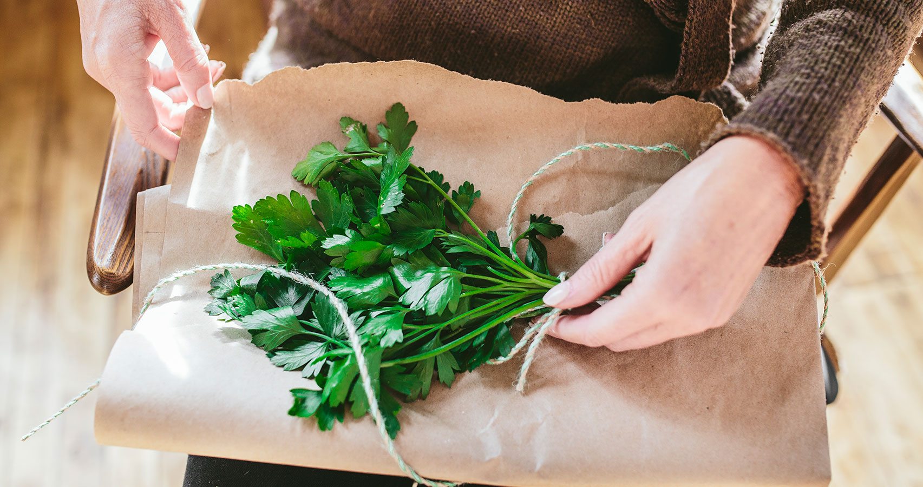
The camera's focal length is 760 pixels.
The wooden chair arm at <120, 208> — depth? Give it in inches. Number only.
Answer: 22.2
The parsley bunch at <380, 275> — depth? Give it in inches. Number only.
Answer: 19.5
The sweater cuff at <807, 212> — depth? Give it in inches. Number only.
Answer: 18.4
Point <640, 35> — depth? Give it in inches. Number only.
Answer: 22.5
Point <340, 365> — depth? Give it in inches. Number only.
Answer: 18.3
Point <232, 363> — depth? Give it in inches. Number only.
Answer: 18.9
